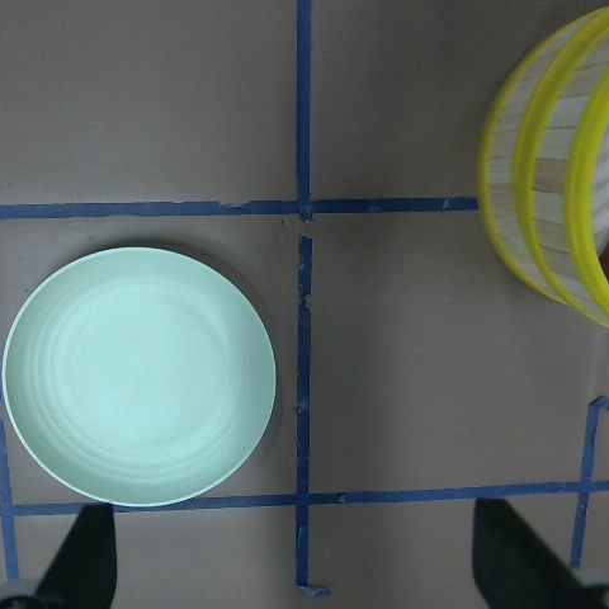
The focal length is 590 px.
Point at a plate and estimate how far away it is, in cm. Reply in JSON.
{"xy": [137, 368], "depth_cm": 45.6}
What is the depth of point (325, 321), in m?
0.459
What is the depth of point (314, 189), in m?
0.436
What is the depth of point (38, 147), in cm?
42.2
